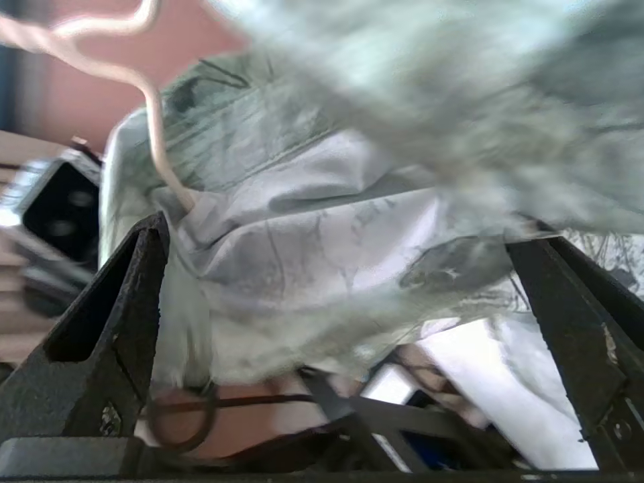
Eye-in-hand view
Depth-wise, which is further back, the spot at pixel (106, 127) or the spot at pixel (25, 198)? -> Between the spot at pixel (106, 127) and the spot at pixel (25, 198), the more distant from the lens is the spot at pixel (106, 127).
Say the depth of the spot at pixel (196, 25). -> The scene depth at the spot at pixel (196, 25) is 1.33 m.
If I'm looking through this camera, how far away is the spot at pixel (25, 345)? -> By my estimate, the spot at pixel (25, 345) is 1.34 m from the camera.
